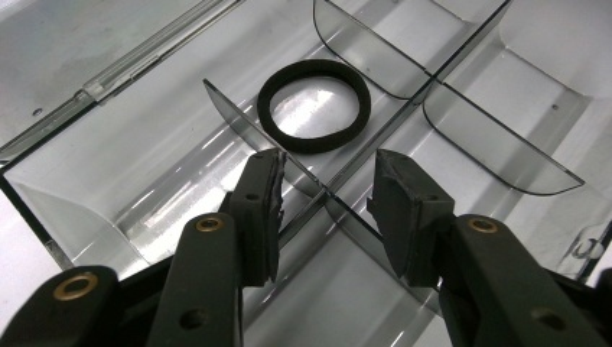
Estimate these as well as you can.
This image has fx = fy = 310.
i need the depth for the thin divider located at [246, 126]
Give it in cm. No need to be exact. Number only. 11
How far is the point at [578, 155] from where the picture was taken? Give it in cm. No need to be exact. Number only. 13
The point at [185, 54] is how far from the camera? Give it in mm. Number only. 147
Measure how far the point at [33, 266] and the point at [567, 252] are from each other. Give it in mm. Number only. 200
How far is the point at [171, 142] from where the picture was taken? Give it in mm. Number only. 131
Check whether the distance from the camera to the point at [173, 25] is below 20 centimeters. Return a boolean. true
